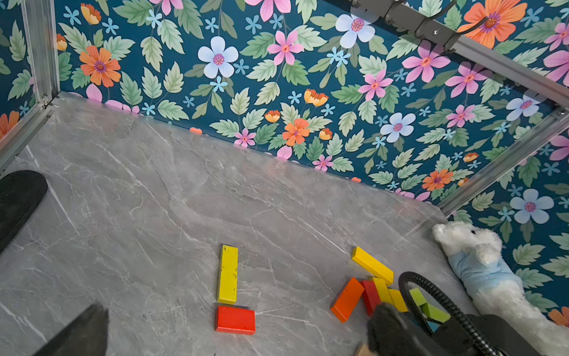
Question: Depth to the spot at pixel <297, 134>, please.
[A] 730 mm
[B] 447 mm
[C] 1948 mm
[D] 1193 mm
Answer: [A] 730 mm

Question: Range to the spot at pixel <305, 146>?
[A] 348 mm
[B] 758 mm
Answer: [B] 758 mm

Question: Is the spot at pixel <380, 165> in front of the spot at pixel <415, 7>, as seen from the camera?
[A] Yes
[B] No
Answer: [B] No

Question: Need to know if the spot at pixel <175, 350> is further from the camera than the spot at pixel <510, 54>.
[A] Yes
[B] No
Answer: [B] No

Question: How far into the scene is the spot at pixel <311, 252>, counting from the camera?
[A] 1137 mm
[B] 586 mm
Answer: [B] 586 mm

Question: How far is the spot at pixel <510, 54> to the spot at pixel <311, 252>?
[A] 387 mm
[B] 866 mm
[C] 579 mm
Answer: [C] 579 mm

